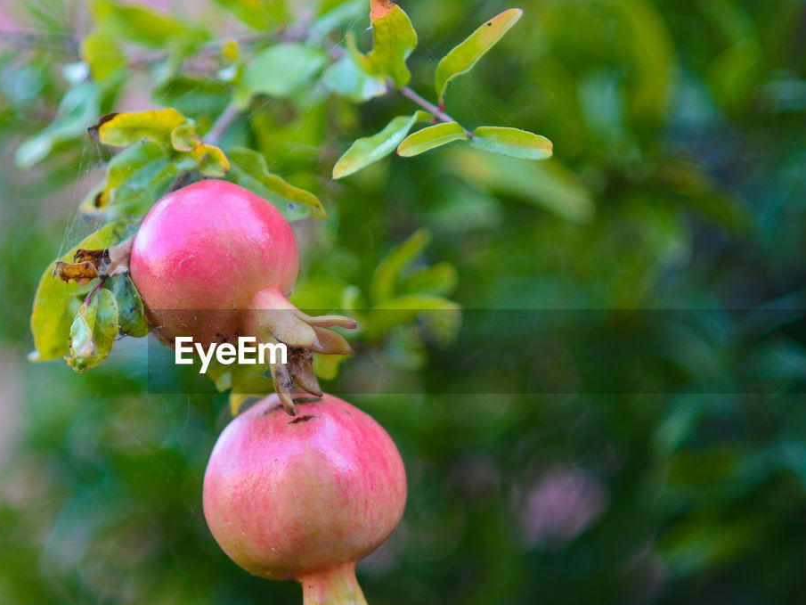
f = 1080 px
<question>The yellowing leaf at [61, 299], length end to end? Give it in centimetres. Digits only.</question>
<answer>4.7</answer>
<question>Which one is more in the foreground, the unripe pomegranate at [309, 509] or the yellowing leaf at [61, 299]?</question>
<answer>unripe pomegranate</answer>
